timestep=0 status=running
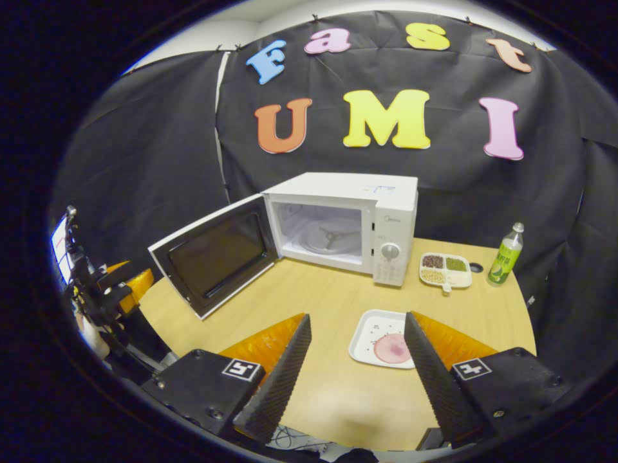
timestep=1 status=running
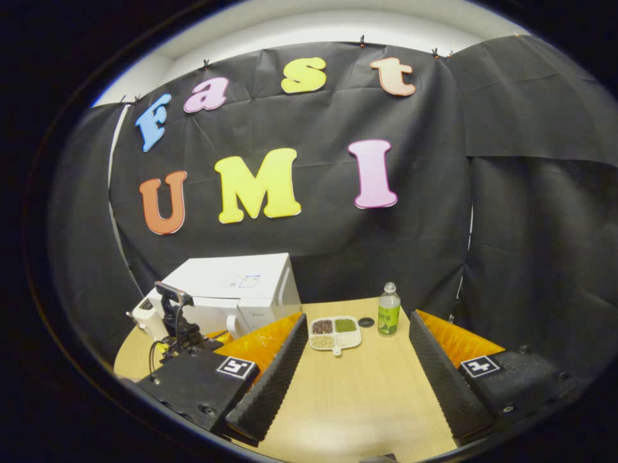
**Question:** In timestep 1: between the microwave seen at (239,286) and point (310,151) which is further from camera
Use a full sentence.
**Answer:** For the microwave seen at (239,286) versus point (310,151), the deeper object is point (310,151).

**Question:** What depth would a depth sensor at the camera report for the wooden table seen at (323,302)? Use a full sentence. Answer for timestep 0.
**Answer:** The camera is separated from the wooden table seen at (323,302) by 49.4 cm.

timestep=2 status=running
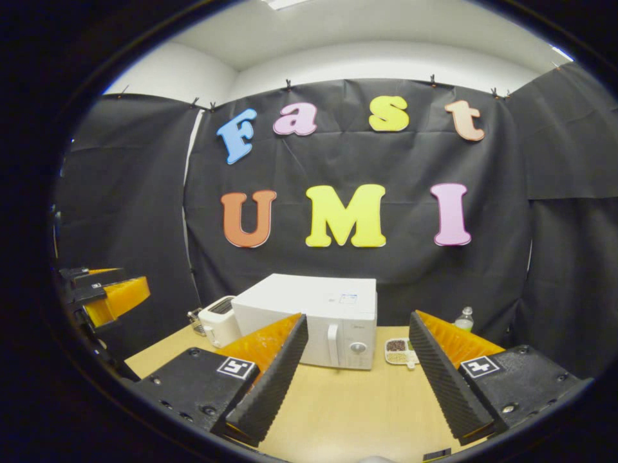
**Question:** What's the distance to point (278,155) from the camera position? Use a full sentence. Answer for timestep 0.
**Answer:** Relative to the camera, point (278,155) sits at a depth of 93.9 cm.

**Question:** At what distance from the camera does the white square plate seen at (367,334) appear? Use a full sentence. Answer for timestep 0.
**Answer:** Seen from the camera, the white square plate seen at (367,334) lies at a depth of 37.4 cm.

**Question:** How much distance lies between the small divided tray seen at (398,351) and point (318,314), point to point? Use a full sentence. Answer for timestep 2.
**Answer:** The 3D distance between the small divided tray seen at (398,351) and point (318,314) comes to 34.3 cm.

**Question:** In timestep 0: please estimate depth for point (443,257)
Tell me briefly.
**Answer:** Point (443,257) sits 54.3 cm from the camera.

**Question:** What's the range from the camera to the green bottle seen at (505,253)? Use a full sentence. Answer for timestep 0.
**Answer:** The depth of the green bottle seen at (505,253) is 33.9 cm.

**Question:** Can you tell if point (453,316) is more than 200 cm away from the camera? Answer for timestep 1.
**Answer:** no

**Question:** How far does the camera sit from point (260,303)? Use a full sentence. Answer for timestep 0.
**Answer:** Relative to the camera, point (260,303) sits at a depth of 52.7 cm.

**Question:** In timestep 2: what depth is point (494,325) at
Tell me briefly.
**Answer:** The depth of point (494,325) is 63.1 cm.

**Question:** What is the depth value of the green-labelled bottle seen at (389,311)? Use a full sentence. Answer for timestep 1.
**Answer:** The green-labelled bottle seen at (389,311) has a depth from the camera of 48.6 cm.

